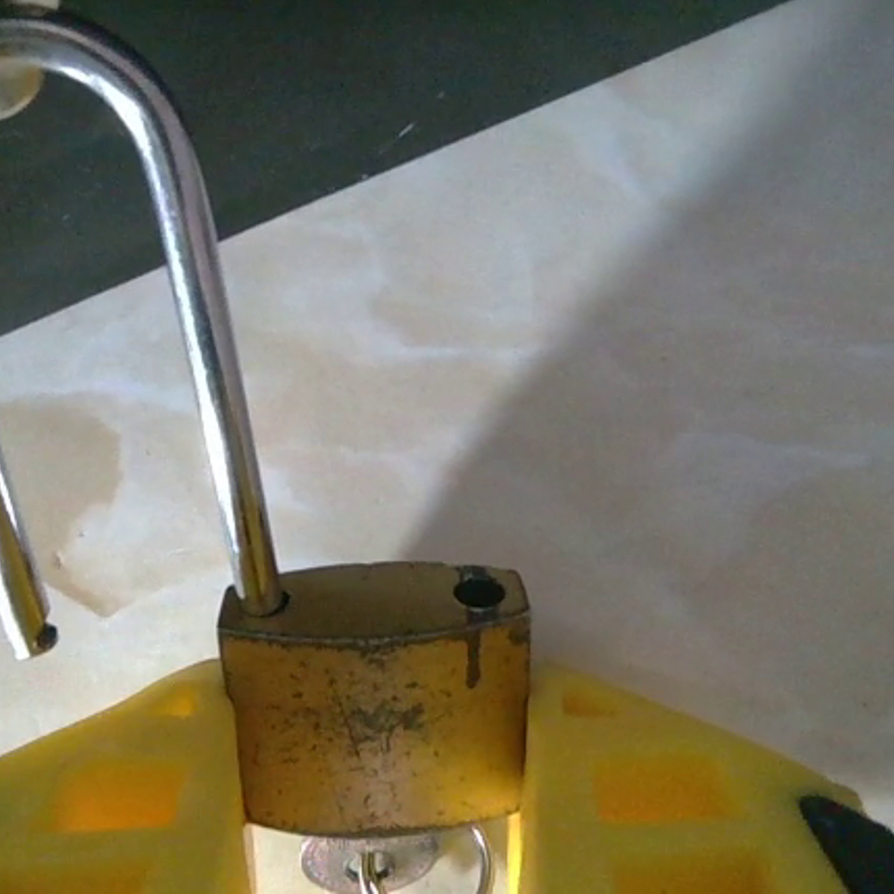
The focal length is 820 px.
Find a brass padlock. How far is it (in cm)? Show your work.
Location: (381, 691)
Endpoints: (236, 709), (528, 689)
Span in pixels = √((528 - 236)² + (709 - 689)²) = 293 px
Actual span ≈ 3.0 cm
Depth = focal length × actual span / span in pixels = 820 × 3.0 / 293 = 8.4 cm
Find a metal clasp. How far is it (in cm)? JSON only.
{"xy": [57, 42], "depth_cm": 6.9}
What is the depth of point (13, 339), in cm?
11.8
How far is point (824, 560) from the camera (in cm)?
9.0
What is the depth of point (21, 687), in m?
0.110
